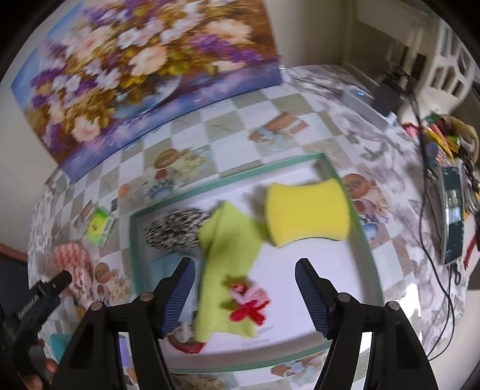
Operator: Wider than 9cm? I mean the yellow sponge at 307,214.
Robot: no
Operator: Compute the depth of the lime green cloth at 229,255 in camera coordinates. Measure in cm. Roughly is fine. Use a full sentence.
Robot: In this image, the depth of the lime green cloth at 229,255 is roughly 21cm.
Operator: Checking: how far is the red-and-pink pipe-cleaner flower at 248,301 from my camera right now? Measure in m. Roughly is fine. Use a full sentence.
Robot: Relative to the camera, the red-and-pink pipe-cleaner flower at 248,301 sits at a depth of 0.18m.
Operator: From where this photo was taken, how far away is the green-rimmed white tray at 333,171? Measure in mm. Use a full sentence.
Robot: The green-rimmed white tray at 333,171 sits 214mm from the camera.
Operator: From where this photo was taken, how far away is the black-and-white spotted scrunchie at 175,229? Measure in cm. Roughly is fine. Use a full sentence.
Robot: From where the picture was taken, the black-and-white spotted scrunchie at 175,229 is about 22cm away.
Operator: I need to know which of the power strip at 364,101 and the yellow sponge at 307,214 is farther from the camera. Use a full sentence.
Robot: Measured from the camera, the farther of the power strip at 364,101 and the yellow sponge at 307,214 is the power strip.
